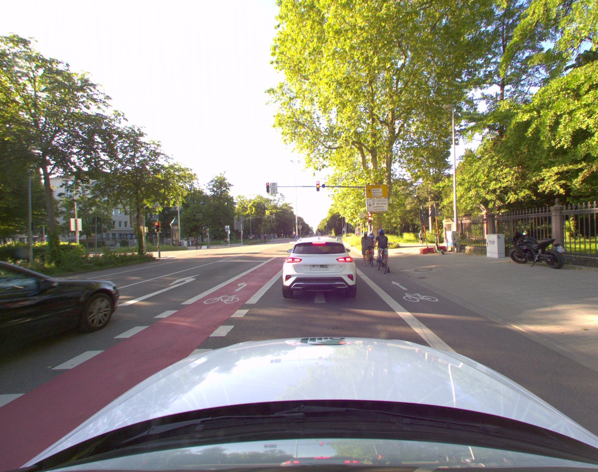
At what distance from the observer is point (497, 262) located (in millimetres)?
10195

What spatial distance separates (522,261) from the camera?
9.43m

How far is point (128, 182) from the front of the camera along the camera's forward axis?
19.2 m

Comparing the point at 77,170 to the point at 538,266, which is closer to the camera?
the point at 538,266

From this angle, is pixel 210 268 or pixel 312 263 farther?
pixel 210 268

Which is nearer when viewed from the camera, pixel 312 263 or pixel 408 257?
pixel 312 263

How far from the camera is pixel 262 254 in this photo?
2230 centimetres

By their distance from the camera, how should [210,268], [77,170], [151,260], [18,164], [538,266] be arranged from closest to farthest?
[538,266] → [210,268] → [77,170] → [18,164] → [151,260]

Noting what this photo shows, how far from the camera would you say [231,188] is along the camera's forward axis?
6873 cm

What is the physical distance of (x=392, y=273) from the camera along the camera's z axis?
10.4 metres

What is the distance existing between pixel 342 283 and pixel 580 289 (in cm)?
535

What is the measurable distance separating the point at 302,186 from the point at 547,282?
712 inches

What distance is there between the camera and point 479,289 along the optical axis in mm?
6747

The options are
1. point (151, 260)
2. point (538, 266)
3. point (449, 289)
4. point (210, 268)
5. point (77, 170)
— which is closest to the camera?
point (449, 289)

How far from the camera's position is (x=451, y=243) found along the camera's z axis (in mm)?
15352

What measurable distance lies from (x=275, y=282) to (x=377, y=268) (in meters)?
5.03

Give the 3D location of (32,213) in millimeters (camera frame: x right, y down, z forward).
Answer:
(-17661, -1499, 19658)

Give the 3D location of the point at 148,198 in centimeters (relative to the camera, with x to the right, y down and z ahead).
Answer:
(-1058, -262, 2033)

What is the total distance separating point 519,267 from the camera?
863cm

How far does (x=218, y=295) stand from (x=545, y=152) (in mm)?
11496

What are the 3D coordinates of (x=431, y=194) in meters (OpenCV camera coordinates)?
(35.40, -10.95, 70.37)

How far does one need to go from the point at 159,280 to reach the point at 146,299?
319 cm

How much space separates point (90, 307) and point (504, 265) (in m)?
11.9
